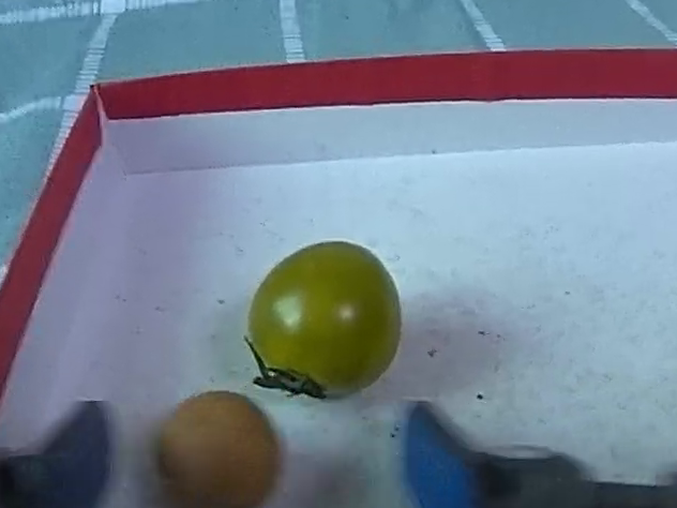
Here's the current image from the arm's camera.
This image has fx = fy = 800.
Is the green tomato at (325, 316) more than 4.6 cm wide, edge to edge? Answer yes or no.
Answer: No.
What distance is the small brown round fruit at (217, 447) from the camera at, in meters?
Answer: 0.148 m.
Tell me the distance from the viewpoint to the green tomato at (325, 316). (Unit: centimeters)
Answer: 17.2 cm.
